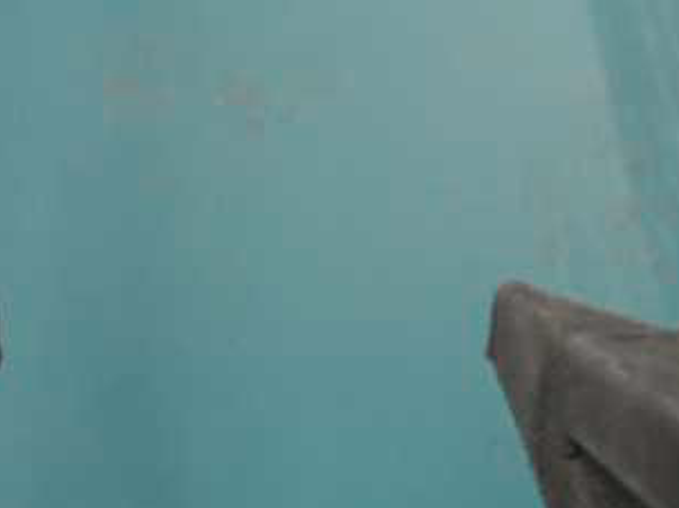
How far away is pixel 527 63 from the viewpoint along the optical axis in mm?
387

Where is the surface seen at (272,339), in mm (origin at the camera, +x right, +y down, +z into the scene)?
(-15, 19, 323)

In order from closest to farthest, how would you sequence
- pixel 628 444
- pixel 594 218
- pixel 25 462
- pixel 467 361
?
pixel 628 444, pixel 25 462, pixel 467 361, pixel 594 218

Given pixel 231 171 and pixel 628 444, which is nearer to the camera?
pixel 628 444

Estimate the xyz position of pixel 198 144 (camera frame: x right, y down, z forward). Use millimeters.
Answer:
(-34, -27, 354)

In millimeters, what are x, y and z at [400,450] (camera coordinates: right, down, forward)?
(13, 42, 311)

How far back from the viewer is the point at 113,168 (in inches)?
13.57

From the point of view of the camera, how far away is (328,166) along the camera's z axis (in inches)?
13.99

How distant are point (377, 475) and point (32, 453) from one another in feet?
0.236

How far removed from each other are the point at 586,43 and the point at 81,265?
0.502ft

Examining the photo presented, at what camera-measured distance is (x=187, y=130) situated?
0.356 metres

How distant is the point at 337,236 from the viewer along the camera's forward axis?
0.343m

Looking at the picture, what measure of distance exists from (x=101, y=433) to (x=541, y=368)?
17.8 cm

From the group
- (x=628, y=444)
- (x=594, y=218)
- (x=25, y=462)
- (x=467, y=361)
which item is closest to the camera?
(x=628, y=444)

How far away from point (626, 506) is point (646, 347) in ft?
0.050

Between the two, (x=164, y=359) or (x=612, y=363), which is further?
(x=164, y=359)

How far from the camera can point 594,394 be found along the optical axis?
125 mm

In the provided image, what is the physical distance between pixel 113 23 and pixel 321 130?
0.062 metres

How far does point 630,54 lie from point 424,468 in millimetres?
143

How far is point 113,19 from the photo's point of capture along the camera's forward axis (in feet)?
1.230

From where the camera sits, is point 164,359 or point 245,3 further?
point 245,3

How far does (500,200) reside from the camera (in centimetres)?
35.7

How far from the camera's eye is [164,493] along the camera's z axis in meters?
0.295
